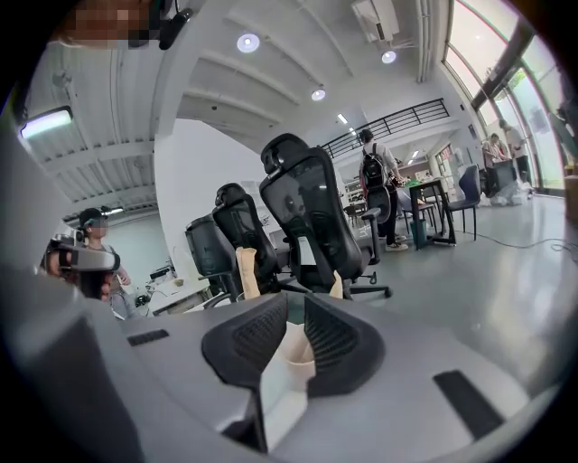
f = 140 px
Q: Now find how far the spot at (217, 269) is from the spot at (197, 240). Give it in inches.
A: About 15.7 inches.
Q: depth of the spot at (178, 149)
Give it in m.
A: It's 1.871 metres away.
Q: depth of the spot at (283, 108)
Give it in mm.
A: Maybe 4747 millimetres.
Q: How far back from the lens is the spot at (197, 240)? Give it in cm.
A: Approximately 129.5 centimetres.
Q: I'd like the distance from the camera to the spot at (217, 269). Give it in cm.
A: Close to 123.1 centimetres.
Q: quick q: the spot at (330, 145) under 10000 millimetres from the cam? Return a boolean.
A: True
